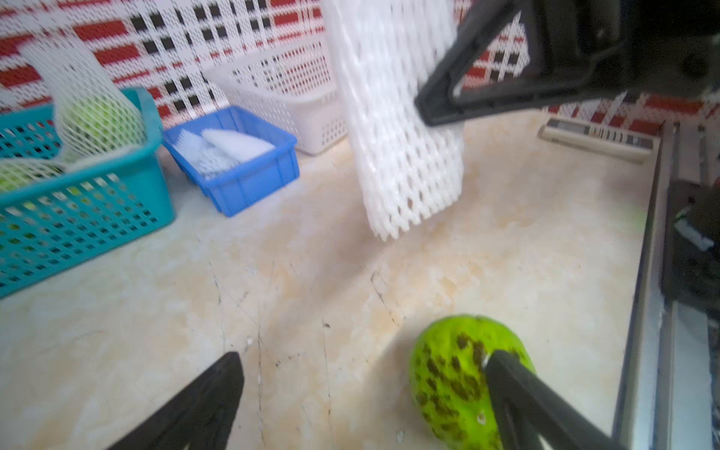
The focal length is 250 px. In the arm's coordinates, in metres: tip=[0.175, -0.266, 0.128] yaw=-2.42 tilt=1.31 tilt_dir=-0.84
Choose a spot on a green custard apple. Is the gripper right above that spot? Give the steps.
Green custard apple: pixel (458, 341)
Spot straight below the gripper: (374, 437)
Error right in the image ≈ 0.051 m
Error up in the image ≈ 0.026 m
Image right, in the arm's axes = (cos(yaw), sin(yaw)) = (cos(-2.42), sin(-2.42)) = (-0.751, -0.661)
Image up, in the arm's axes = (-sin(yaw), cos(yaw)) = (0.661, -0.751)
Move = error right * image right + error up * image up = 0.051 * (-0.751, -0.661) + 0.026 * (0.661, -0.751) = (-0.021, -0.053) m
Target = tip + move = (0.175, -0.266) + (-0.021, -0.053) = (0.154, -0.319) m
Distance to move = sqrt((-0.021)^2 + (-0.053)^2) = 0.057 m
Lined up (within 0.02 m)? 0.057 >= 0.02, so no
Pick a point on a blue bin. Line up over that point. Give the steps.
Blue bin: pixel (261, 175)
Spot straight below the gripper: (374, 437)
Error right in the image ≈ -0.141 m
Error up in the image ≈ 0.255 m
Image right, in the arm's axes = (cos(yaw), sin(yaw)) = (cos(-2.42), sin(-2.42)) = (-0.751, -0.661)
Image up, in the arm's axes = (-sin(yaw), cos(yaw)) = (0.661, -0.751)
Move = error right * image right + error up * image up = -0.141 * (-0.751, -0.661) + 0.255 * (0.661, -0.751) = (0.274, -0.098) m
Target = tip + move = (0.175, -0.266) + (0.274, -0.098) = (0.449, -0.364) m
Distance to move = sqrt(0.274^2 + (-0.098)^2) = 0.291 m
Lined up before moving (within 0.02 m)? 0.291 >= 0.02, so no
